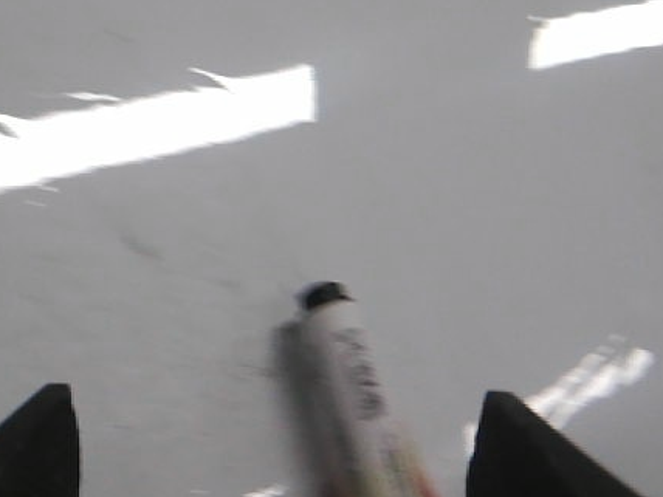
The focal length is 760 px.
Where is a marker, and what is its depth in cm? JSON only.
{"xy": [381, 449], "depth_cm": 21.8}
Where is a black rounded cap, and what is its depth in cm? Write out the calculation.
Position in the image: (324, 293)
Edge pixels: (300, 300), (345, 288)
Apparent size = √((345 - 300)² + (300 - 288)²) = 47 px
Actual size ≈ 1.4 cm
Depth = focal length · actual size / apparent size = 760 · 1.4 / 47 = 22.6 cm
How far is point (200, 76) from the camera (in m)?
0.247
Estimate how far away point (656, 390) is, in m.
0.270
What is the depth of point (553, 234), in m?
0.276
